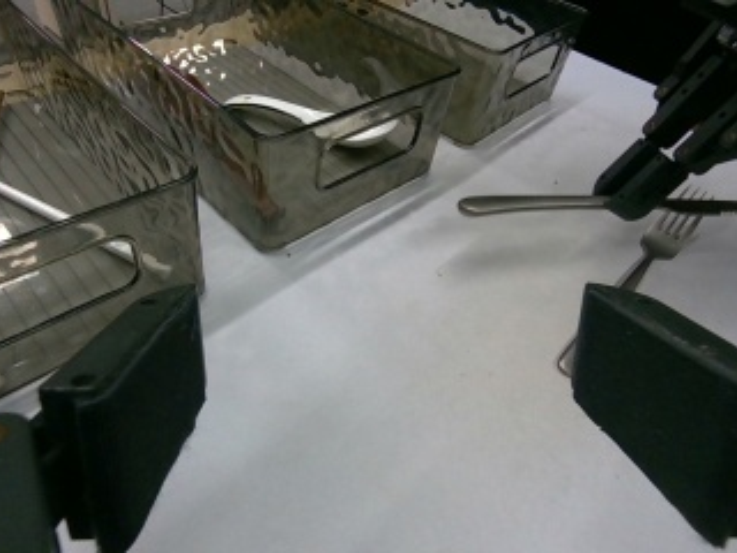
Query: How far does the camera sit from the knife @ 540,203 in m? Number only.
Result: 0.309
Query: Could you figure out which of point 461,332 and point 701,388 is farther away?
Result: point 461,332
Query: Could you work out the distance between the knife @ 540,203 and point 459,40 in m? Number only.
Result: 0.133
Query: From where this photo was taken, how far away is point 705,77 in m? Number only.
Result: 0.274
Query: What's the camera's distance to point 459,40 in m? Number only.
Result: 0.348
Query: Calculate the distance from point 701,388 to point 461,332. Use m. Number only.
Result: 0.197
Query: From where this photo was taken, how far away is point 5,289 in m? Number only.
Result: 0.237
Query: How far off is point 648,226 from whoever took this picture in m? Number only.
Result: 0.357
